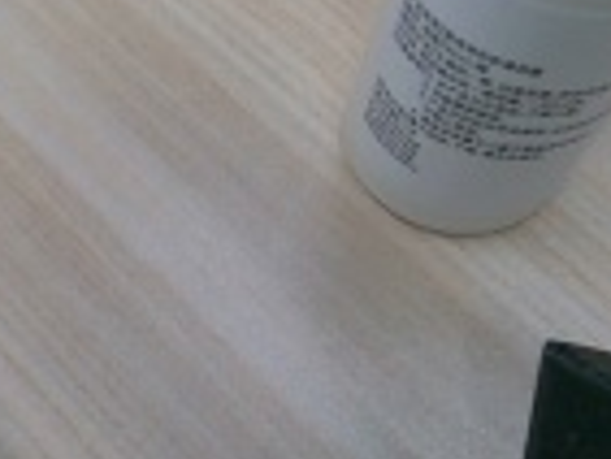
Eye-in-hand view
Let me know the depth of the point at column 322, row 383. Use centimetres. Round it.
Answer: 12cm
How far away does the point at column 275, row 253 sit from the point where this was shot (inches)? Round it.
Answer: 5in
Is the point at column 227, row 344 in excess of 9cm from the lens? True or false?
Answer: true
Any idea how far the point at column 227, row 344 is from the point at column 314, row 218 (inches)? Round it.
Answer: 1in
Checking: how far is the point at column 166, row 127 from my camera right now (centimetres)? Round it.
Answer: 14cm
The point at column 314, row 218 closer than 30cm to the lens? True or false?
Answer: true
